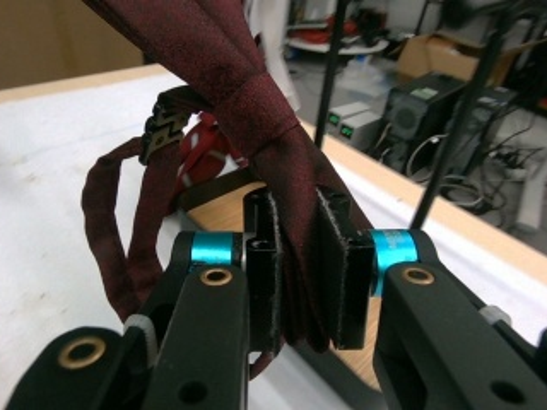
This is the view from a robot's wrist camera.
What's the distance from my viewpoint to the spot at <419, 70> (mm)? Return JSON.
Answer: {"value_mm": 2370}
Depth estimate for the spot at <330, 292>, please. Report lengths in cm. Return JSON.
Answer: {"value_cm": 8.3}
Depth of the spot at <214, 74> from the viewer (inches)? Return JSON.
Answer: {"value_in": 3.4}
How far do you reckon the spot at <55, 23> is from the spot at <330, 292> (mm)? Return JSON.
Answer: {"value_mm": 1848}
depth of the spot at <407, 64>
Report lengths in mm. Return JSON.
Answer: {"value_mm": 2429}
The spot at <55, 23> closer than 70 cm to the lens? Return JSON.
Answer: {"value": false}
